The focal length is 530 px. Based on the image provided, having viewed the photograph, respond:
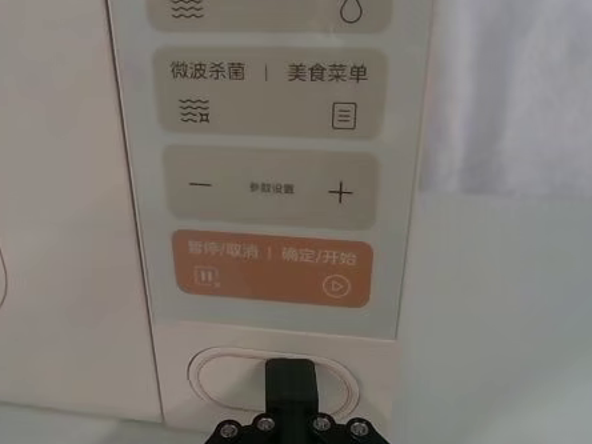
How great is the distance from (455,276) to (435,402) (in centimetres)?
8.6

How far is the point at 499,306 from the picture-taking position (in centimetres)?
26.3

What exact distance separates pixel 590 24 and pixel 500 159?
0.128 m

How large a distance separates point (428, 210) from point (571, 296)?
0.100 m

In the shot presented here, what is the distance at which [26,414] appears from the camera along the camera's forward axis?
0.196 metres

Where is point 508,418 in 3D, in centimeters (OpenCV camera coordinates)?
(8.0, 7.4, 20.7)

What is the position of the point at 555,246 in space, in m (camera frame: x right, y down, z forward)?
(0.147, 0.013, 0.309)

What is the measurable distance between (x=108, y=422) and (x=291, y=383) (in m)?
0.084

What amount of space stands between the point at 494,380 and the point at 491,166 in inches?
11.96

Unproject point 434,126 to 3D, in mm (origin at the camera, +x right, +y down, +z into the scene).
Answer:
(124, -87, 476)

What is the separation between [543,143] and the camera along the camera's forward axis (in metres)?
0.471

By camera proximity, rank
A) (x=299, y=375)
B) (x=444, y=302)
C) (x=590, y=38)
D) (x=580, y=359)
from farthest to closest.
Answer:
(x=590, y=38)
(x=444, y=302)
(x=580, y=359)
(x=299, y=375)

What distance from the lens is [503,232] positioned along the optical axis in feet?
1.051

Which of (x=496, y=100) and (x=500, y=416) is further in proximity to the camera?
(x=496, y=100)

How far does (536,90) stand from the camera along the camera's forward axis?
0.449m

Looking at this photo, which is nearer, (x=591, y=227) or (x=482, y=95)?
(x=591, y=227)

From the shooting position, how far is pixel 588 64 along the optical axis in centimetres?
43.4

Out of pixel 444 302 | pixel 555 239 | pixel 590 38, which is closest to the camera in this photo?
pixel 444 302

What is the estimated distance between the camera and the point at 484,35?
0.433 metres

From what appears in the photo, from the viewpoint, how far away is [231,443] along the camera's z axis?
0.135 metres

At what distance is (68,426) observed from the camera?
193mm

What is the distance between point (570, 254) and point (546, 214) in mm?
45

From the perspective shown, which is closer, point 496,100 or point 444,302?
point 444,302
